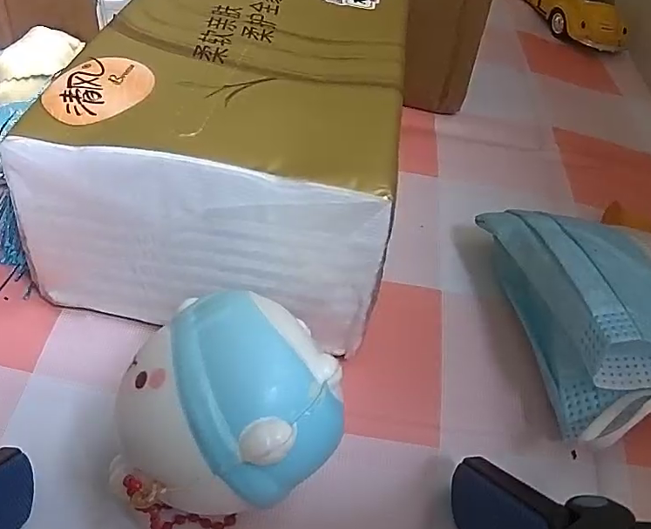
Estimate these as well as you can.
[request] distance camera point (403, 443)
Use m. Answer in JSON.
[reply] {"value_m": 0.163}
[request] distance camera point (233, 29)
Use m. Answer in JSON.
[reply] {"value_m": 0.184}
[request] distance camera point (34, 349)
Use m. Answer in JSON.
[reply] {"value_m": 0.169}
[request] distance camera point (87, 525)
Use m. Answer in JSON.
[reply] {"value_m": 0.136}
[request] distance camera point (370, 473)
Use m. Answer in JSON.
[reply] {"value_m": 0.156}
